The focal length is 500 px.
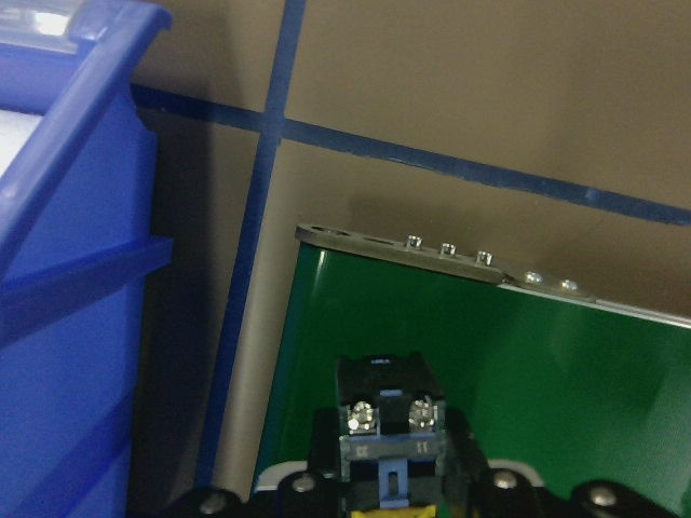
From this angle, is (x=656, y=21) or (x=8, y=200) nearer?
(x=8, y=200)

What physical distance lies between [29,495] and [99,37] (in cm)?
16.8

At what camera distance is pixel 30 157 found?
0.148m

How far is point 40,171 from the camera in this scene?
147 mm

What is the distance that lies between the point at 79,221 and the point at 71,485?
0.114 meters

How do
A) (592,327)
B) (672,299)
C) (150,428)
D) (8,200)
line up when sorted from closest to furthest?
(8,200) → (592,327) → (672,299) → (150,428)

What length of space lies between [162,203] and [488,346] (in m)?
0.176

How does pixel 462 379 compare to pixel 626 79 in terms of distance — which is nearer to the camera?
pixel 462 379

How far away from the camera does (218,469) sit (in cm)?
28.6

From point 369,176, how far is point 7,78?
16.1 centimetres

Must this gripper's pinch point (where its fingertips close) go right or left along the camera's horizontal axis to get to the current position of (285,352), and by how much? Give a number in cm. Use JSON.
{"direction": "left", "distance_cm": 3.8}

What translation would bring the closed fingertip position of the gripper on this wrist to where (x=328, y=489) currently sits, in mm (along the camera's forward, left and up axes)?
(-45, 17, 5)

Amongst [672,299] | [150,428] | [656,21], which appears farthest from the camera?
[150,428]

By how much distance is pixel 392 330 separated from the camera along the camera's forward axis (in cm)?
19.7

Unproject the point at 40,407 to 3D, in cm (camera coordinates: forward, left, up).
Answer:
(17.1, 10.6, -5.0)

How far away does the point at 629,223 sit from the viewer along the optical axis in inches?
10.09

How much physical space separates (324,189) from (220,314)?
0.287ft

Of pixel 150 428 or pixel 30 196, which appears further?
pixel 150 428

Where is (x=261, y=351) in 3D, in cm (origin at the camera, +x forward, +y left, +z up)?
(27.3, 4.7, -4.9)

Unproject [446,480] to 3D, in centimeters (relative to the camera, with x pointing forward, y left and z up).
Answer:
(14.3, -2.8, -6.3)

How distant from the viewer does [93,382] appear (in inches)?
8.42

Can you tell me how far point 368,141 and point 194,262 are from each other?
4.36 inches

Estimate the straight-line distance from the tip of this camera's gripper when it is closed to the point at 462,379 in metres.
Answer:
0.053

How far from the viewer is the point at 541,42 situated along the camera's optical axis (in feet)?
0.795

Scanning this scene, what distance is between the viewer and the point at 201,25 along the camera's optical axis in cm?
24.4

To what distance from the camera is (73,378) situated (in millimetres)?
193

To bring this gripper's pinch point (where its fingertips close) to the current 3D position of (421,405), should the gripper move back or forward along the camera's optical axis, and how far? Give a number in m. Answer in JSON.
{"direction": "back", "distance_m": 0.020}
